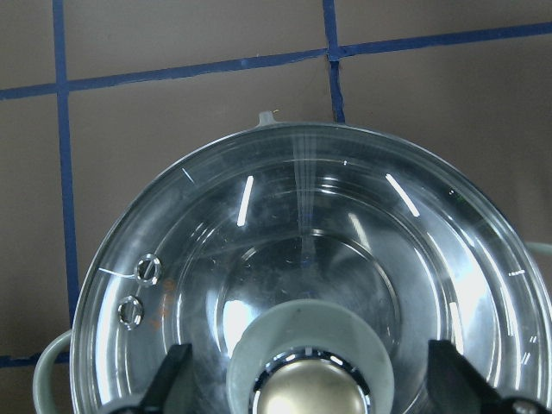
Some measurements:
Question: By how much should the gripper move forward to bring its tips level with the lid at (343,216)?
Answer: approx. 118 millimetres

Question: Calculate the tool-frame translation, excluding approach, that aligns the gripper with the lid.
Answer: right 33 millimetres, up 39 millimetres

